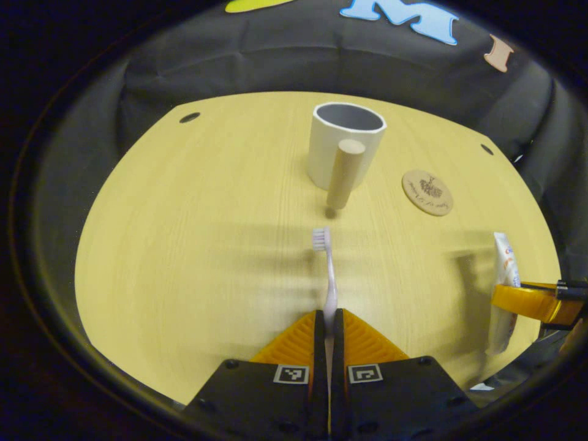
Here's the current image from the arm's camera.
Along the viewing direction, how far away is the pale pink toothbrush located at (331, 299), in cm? 13.6
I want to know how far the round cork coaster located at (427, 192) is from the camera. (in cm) 23.9
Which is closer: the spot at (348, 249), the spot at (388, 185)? spot at (348, 249)
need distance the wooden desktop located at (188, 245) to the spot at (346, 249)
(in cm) 17.8
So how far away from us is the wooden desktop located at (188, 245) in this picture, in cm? 20.0
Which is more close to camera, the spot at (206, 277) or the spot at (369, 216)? spot at (206, 277)
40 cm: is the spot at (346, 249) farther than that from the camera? no
